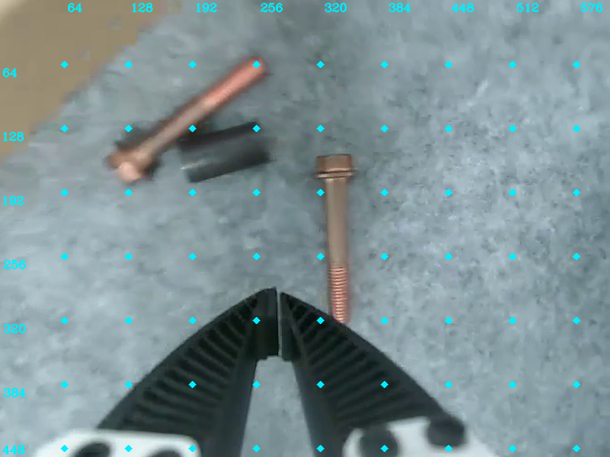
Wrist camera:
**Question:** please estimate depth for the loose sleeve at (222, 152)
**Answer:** As far as I can tell, the loose sleeve at (222, 152) is 173 millimetres from the camera.

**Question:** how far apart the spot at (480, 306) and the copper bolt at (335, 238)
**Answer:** Taking depth into account, the spot at (480, 306) and the copper bolt at (335, 238) are 79 millimetres apart.

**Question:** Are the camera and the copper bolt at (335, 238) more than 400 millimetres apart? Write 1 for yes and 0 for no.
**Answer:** 0

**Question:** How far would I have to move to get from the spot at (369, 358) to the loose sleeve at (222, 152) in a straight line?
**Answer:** The vector from the spot at (369, 358) to the loose sleeve at (222, 152) has a length of 107 millimetres.

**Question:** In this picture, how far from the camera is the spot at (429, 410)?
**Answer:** The distance between the lens and the spot at (429, 410) is 82 millimetres.

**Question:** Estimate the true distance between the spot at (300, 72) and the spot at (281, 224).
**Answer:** Measured point to point, the spot at (300, 72) and the spot at (281, 224) are 67 millimetres apart.

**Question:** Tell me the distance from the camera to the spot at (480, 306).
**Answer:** The distance from the camera to the spot at (480, 306) is 204 millimetres.

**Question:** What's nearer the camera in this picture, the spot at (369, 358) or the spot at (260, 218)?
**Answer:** In this photo, of the spot at (369, 358) and the spot at (260, 218), the one closer to the camera is the spot at (369, 358).

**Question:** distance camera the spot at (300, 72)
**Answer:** From where the picture was taken, the spot at (300, 72) is about 189 millimetres away.

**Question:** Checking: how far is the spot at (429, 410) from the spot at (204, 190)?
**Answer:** The vector from the spot at (429, 410) to the spot at (204, 190) has a length of 136 millimetres.

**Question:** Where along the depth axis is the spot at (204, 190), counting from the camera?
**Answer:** The distance from the camera to the spot at (204, 190) is 189 millimetres.

